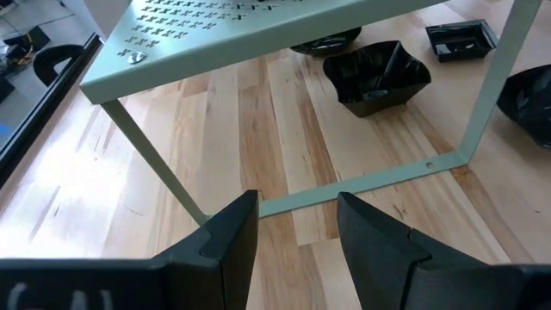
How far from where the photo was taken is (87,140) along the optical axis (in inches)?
15.17

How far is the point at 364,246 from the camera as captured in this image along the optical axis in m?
0.081

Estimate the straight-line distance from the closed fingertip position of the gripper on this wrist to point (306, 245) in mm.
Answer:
120

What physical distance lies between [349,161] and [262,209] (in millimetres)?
93

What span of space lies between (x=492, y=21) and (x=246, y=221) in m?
0.432

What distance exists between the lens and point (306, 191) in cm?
25.0

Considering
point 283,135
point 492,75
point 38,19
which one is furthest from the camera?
point 38,19

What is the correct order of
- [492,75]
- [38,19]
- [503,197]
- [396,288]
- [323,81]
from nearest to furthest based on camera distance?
[396,288] < [492,75] < [503,197] < [323,81] < [38,19]

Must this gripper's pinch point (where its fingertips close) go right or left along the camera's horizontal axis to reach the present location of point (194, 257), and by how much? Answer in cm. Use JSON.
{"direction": "left", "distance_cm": 2.7}

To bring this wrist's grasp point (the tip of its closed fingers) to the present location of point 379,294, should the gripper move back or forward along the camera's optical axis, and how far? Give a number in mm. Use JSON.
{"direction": "back", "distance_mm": 36}

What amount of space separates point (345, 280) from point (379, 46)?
0.247m

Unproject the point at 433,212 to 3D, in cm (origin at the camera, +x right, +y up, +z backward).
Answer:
(11.9, -4.2, -21.1)

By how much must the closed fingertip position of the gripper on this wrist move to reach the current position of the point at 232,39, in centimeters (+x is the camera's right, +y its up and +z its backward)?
(-3.1, 7.4, -2.0)

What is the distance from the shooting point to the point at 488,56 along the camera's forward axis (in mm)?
307

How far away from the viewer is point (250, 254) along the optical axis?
86 mm

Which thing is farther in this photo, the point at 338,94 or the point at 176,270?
the point at 338,94

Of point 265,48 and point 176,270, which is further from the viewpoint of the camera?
point 265,48

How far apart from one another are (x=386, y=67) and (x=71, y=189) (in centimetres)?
39.0

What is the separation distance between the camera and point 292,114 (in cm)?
32.2

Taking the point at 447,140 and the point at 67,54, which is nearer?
the point at 447,140

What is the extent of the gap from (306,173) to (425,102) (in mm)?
146

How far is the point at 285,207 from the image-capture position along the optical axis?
0.803ft

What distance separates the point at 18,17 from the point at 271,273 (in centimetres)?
560.7

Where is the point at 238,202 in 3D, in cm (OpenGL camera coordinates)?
(-1.3, -1.5, -9.1)

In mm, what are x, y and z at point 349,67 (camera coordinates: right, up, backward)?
(82, 102, -316)

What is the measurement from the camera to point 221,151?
0.308 metres

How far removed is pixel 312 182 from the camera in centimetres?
25.5
